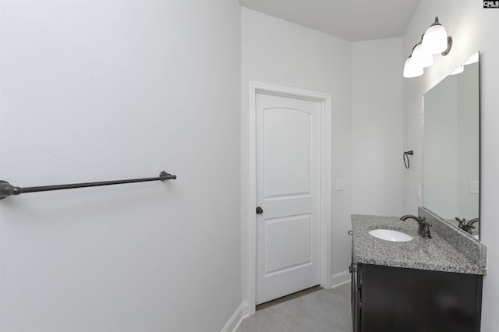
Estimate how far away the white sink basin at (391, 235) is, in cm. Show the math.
Edge pixels: (368, 231), (413, 239)
Real size: about 32.5 cm
Size in pixels = sqrt((413 - 368)^2 + (239 - 231)^2) = 46 px
Focal length: about 250 px
Depth = focal length * real size / size in pixels = 250 * 32.5 / 46 = 176.6 cm
